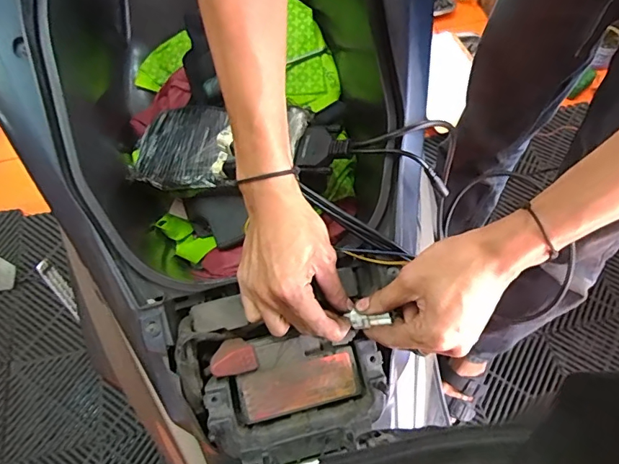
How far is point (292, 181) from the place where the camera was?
0.387 m

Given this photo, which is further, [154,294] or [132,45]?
[132,45]

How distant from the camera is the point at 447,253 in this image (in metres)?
0.352

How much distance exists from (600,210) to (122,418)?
99.0 cm

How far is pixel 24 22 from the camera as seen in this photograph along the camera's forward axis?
0.408 meters

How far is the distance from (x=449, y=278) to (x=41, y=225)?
115.7 centimetres

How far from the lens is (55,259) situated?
3.835ft

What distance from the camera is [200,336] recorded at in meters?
0.414

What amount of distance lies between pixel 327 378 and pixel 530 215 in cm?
22.0

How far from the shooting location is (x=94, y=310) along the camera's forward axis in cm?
48.7

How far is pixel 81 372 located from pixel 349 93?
85.7 centimetres

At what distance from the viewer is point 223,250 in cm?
53.4

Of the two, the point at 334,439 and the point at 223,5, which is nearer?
the point at 223,5

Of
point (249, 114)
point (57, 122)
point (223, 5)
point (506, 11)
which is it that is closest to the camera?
point (223, 5)

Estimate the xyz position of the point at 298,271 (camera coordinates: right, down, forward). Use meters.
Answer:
(-0.008, 0.032, 0.369)

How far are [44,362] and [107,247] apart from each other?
80.4cm

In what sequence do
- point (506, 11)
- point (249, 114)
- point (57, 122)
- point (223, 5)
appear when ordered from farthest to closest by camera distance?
1. point (506, 11)
2. point (57, 122)
3. point (249, 114)
4. point (223, 5)

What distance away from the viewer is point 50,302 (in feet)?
3.625

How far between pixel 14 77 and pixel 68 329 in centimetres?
80.0

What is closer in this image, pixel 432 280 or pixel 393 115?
pixel 432 280

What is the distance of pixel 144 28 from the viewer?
23.59 inches

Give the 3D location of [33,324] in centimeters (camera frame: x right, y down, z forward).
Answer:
(-63.6, 21.3, 107.8)

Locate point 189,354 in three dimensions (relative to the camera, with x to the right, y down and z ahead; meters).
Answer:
(-0.105, 0.107, 0.407)
